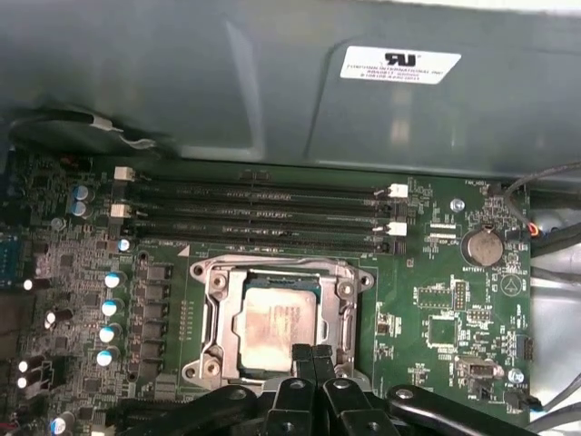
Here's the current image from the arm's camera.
- Please report the distance between the lens and pixel (499, 282). I need it in centimeters. Number only.
= 20.6
- What's the z-distance of pixel (20, 111) from the camera (centimeters)? Number only.
= 15.0
- From where this photo was taken, how far away is pixel (108, 220) (centimeters)? Number only.
= 20.4
- Please give distance of pixel (499, 282) from pixel (73, 208). I need it in centimeters. Number only.
= 24.3
- What distance is pixel (73, 208) from the camera at (centimeters)? Number only.
= 19.6
- Where along the depth axis is pixel (60, 376), counting from the camera (centimeters)? Number only.
= 19.2
- depth from camera for pixel (189, 231)
I need it in centimeters. Number only.
= 20.4
